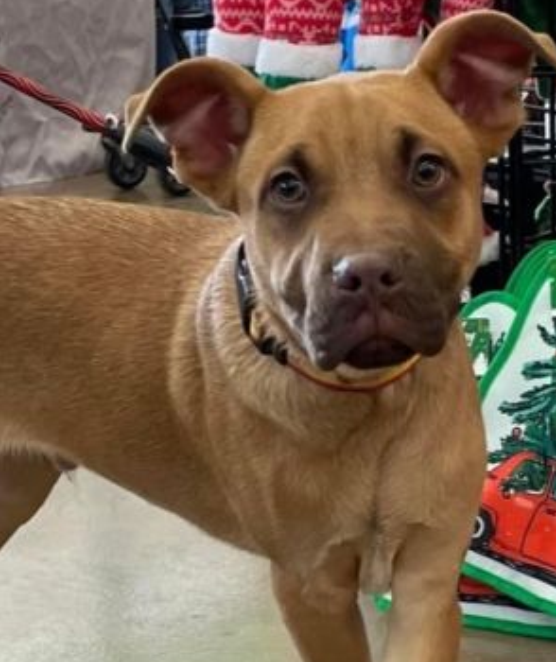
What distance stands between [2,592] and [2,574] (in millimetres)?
99

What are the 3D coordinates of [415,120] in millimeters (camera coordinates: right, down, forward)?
(150, -229, 1905)

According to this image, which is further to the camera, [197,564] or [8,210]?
[197,564]

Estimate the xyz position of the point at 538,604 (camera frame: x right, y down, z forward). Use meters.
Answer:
(0.42, 0.44, 2.77)

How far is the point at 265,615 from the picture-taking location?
2.93m

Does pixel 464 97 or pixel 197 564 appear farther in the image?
pixel 197 564

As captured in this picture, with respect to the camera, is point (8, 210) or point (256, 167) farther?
point (8, 210)

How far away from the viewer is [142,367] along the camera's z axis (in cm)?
222

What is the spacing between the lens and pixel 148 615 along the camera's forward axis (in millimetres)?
2964

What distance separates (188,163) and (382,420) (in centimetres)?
38

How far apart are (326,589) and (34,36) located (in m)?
6.50

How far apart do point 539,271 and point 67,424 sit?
1006mm

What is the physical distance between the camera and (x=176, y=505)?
2.28 meters

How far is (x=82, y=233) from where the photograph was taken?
7.68 ft

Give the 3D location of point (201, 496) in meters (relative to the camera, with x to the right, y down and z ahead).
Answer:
(-0.10, 0.21, 2.22)

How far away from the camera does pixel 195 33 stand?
9.85 meters

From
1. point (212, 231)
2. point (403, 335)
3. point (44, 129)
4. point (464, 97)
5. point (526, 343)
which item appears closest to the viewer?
point (403, 335)

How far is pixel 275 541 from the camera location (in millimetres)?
2036

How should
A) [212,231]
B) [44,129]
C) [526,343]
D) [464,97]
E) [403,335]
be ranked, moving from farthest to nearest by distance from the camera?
[44,129] → [526,343] → [212,231] → [464,97] → [403,335]

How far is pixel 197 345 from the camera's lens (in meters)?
2.16

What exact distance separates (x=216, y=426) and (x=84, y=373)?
0.80 ft

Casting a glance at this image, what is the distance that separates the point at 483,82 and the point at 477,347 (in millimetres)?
1056

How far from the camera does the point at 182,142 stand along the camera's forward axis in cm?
201
